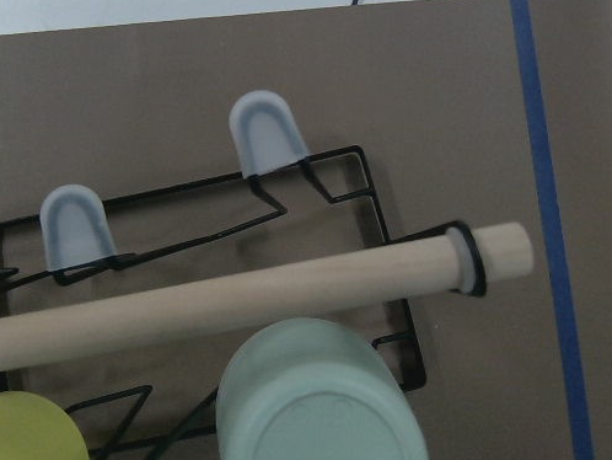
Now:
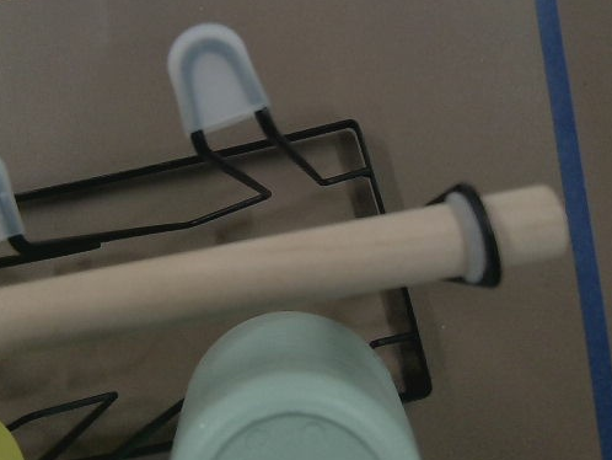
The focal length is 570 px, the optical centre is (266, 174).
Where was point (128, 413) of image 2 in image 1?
[160, 404]
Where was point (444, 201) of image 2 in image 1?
[444, 233]
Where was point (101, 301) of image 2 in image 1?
[195, 308]
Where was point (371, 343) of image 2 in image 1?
[373, 342]
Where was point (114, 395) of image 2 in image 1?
[150, 388]
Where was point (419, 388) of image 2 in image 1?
[415, 379]
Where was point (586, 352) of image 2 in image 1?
[559, 347]
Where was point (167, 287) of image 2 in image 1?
[244, 297]
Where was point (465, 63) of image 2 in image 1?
[454, 95]
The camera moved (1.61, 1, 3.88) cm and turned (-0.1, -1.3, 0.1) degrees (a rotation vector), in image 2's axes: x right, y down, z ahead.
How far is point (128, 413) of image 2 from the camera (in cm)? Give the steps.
In image 1: (160, 404)
Lens distortion: small
Corrected for the turn = (160, 404) rotated by (0.1, 1.3, -0.1) degrees = (174, 402)
Shift in x = 174 − 128 = 46 px
Pixels from centre = 174 − 266 = -92 px
Depth = (focal length × move right − pixels from centre × move ahead) / shift = (570 × 1.61 − (-92) × 3.88) / 46 = (917.7 − (-356.96)) / 46 = 1274.66 / 46 = 27.7 cm
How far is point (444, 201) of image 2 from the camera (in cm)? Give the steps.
In image 1: (444, 233)
Lens distortion: small
Corrected for the turn = (444, 233) rotated by (0.1, 1.3, -0.1) degrees = (458, 232)
Shift in y = 232 − 201 = 31 px
Pixels from centre = 232 − 174 = 58 px
Depth = (focal length × move down − pixels from centre × move ahead) / shift = (570 × 1 − 58 × 3.88) / 31 = (570 − 225.04) / 31 = 344.96 / 31 = 11.1 cm
